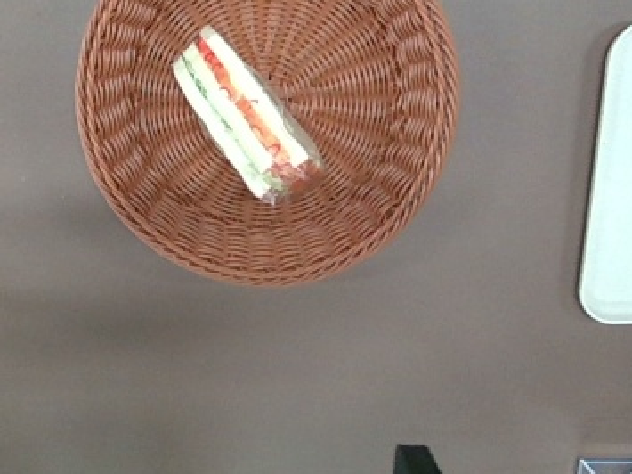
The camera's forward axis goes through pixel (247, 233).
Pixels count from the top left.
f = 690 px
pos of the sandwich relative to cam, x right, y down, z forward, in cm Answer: (-0.3, -8.3, 49.2)
